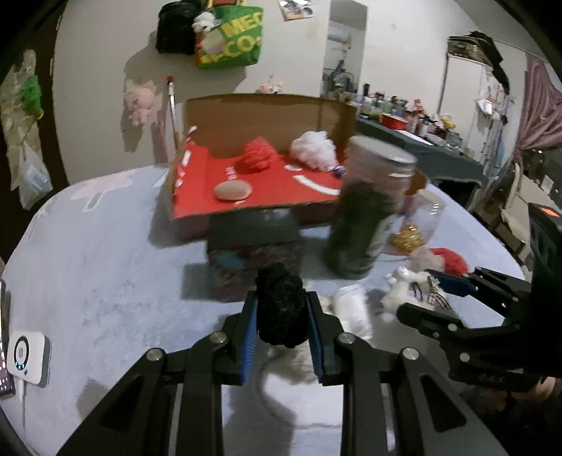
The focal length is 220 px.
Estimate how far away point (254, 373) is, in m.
0.131
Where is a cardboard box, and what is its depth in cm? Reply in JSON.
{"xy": [227, 121], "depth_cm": 36.4}
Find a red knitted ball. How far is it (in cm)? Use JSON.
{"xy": [260, 154], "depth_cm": 33.6}
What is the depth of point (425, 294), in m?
0.149
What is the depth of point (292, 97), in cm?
36.6
